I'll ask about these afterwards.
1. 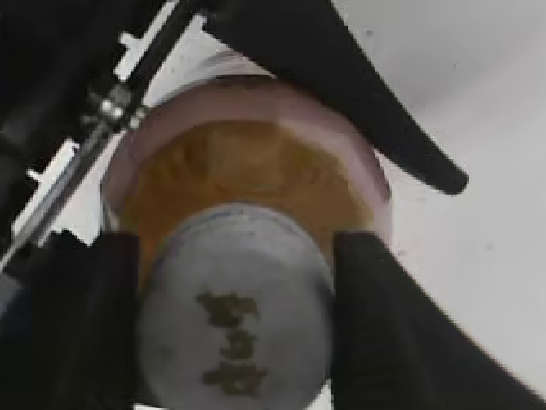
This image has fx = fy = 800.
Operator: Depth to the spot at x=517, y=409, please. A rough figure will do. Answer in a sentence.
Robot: Judging by eye, the spot at x=517, y=409 is 8 centimeters from the camera.
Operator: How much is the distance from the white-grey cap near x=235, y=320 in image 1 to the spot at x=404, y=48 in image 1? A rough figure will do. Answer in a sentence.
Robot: The white-grey cap near x=235, y=320 in image 1 and the spot at x=404, y=48 in image 1 are 23 centimeters apart.
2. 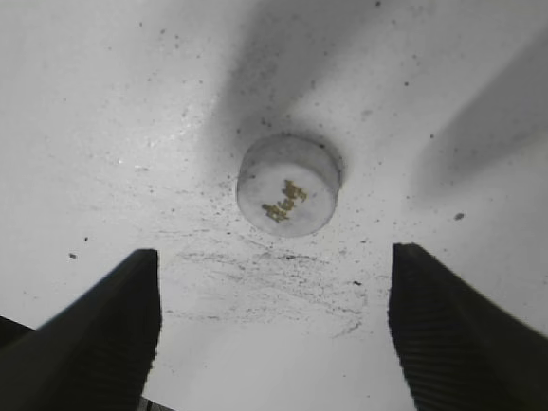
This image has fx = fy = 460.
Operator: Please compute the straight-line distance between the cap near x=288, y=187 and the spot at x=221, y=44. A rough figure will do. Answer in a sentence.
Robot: The segment joining the cap near x=288, y=187 and the spot at x=221, y=44 has a length of 4 centimeters.
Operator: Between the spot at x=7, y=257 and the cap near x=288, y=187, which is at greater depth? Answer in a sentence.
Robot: Of the spot at x=7, y=257 and the cap near x=288, y=187, the one farther from the camera is the spot at x=7, y=257.
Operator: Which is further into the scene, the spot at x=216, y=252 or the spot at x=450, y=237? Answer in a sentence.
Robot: Ranking the spot at x=216, y=252 and the spot at x=450, y=237 by depth, the farther comes out as the spot at x=216, y=252.
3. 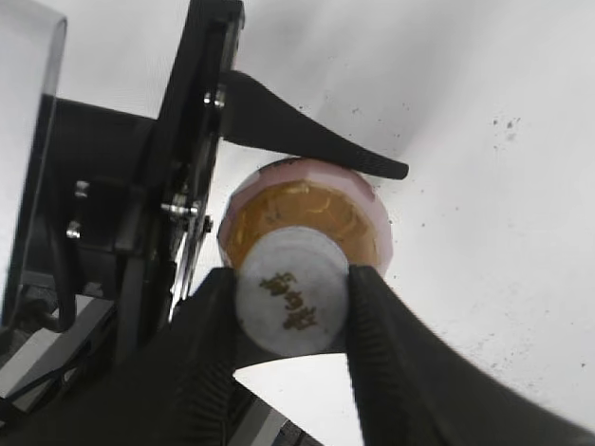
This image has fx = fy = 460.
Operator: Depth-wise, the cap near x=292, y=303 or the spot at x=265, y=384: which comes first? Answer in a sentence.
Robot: In the depth comparison of the cap near x=292, y=303 and the spot at x=265, y=384, the closer one is the cap near x=292, y=303.
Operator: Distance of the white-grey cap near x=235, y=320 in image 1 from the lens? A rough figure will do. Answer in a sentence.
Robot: Looking through the camera, the white-grey cap near x=235, y=320 in image 1 is about 11 centimeters away.
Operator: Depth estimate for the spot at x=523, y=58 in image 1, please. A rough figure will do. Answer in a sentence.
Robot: Seen from the camera, the spot at x=523, y=58 in image 1 lies at a depth of 32 centimeters.
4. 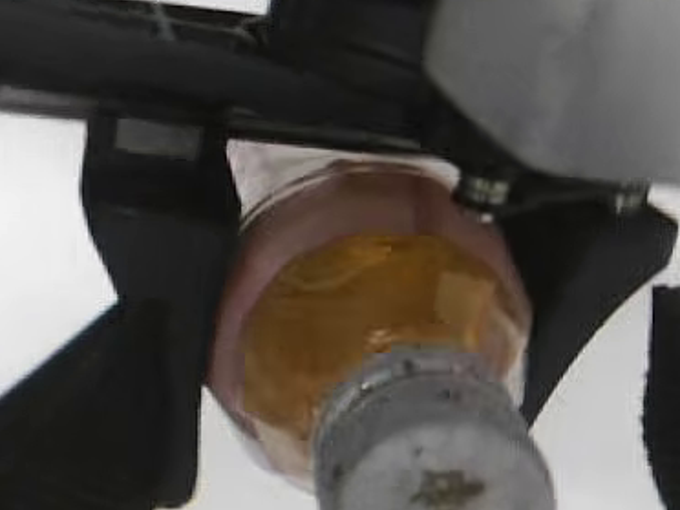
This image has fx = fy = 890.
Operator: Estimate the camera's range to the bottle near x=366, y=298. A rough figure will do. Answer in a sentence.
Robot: The camera is separated from the bottle near x=366, y=298 by 15 centimeters.
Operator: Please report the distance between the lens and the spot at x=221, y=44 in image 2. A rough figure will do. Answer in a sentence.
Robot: The spot at x=221, y=44 in image 2 appears at a camera distance of 11 centimeters.
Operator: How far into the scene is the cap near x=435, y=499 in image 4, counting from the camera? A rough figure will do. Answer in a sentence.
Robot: Seen from the camera, the cap near x=435, y=499 in image 4 lies at a depth of 11 centimeters.
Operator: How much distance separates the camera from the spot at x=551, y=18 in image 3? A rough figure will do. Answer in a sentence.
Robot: Judging by eye, the spot at x=551, y=18 in image 3 is 29 centimeters from the camera.
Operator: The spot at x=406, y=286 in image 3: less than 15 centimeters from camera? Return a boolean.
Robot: false
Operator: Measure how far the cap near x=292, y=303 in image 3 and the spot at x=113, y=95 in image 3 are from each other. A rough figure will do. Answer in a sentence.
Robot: As the crow flies, the cap near x=292, y=303 in image 3 to the spot at x=113, y=95 in image 3 is 27 centimeters.
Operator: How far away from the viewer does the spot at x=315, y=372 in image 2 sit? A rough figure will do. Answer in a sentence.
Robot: The range from the camera to the spot at x=315, y=372 in image 2 is 21 centimeters.
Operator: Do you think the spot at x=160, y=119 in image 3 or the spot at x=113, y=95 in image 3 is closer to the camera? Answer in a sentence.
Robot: Looking at the spot at x=160, y=119 in image 3 and the spot at x=113, y=95 in image 3, the camera sits closer to the spot at x=160, y=119 in image 3.
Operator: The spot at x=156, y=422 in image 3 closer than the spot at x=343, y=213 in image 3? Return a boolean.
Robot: true
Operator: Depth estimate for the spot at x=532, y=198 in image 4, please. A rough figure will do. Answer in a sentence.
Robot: The photo places the spot at x=532, y=198 in image 4 at a depth of 15 centimeters.
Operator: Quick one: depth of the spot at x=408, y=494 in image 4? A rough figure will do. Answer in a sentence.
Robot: The camera depth at the spot at x=408, y=494 in image 4 is 11 centimeters.
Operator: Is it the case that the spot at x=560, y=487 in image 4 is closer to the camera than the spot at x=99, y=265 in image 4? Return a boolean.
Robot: false
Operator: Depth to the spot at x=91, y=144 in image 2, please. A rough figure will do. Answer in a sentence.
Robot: The camera's distance to the spot at x=91, y=144 in image 2 comes out to 14 centimeters.
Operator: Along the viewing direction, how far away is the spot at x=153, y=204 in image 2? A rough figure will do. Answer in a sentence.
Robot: Measured from the camera, the spot at x=153, y=204 in image 2 is 16 centimeters away.
